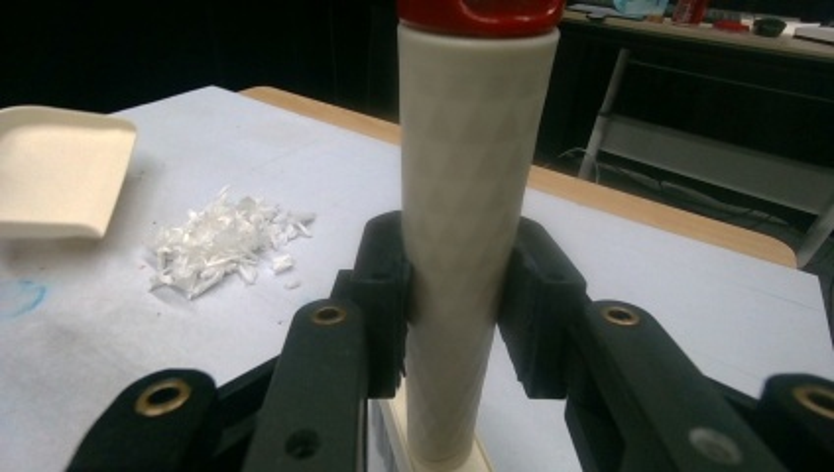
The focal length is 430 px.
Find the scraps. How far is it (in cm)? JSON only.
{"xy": [221, 240], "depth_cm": 35.4}
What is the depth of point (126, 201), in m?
0.402
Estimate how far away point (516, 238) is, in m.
0.089
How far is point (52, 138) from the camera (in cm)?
41.6
